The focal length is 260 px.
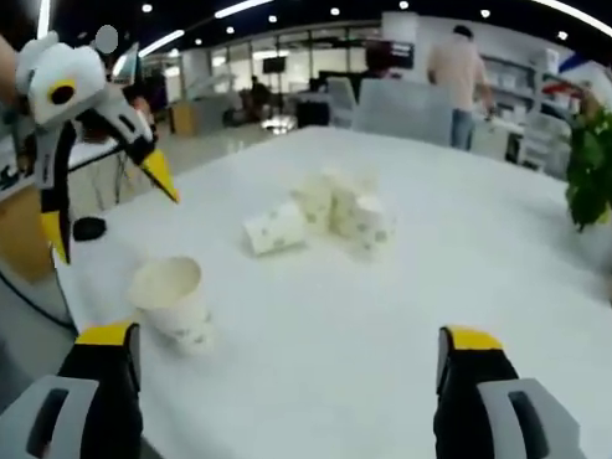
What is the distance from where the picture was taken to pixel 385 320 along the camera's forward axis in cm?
27.8

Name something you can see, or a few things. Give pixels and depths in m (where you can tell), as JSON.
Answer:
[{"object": "cable", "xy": [44, 313]}, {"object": "white table", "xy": [423, 320], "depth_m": 0.273}, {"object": "chair", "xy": [410, 109], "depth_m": 1.009}, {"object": "upright paper cup", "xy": [175, 300]}]

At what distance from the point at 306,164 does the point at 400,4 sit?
4803 millimetres

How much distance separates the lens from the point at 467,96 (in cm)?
172.4

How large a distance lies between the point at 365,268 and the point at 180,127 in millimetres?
5382

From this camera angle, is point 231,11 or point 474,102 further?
point 231,11

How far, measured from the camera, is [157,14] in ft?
9.844

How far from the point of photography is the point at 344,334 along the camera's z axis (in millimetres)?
266

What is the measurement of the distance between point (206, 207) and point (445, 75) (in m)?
2.267

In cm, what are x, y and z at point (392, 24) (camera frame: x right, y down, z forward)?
(175.1, -382.8, 366.5)

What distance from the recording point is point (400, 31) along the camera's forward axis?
12.050 feet

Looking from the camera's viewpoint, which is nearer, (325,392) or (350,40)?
(325,392)

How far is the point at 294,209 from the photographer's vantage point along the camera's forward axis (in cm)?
37.8

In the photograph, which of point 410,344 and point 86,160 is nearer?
point 410,344

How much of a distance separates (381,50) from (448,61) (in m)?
0.964

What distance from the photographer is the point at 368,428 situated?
0.569 ft

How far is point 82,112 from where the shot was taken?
156 millimetres

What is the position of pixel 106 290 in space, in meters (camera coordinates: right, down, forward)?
(-0.291, 0.097, 0.299)
